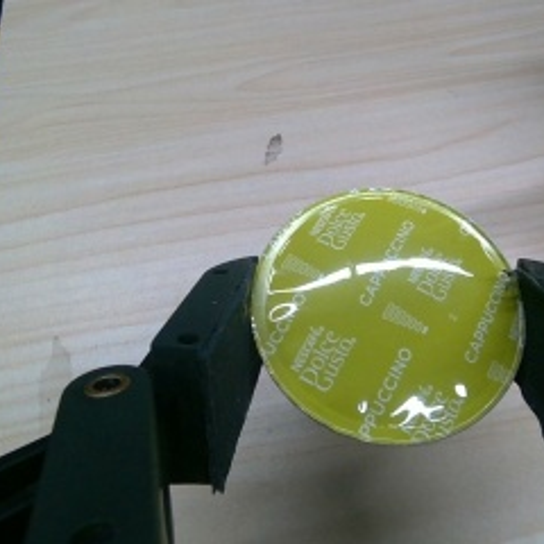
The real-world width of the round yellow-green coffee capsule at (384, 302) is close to 5 centimetres.
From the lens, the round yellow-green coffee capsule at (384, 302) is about 8 centimetres away.
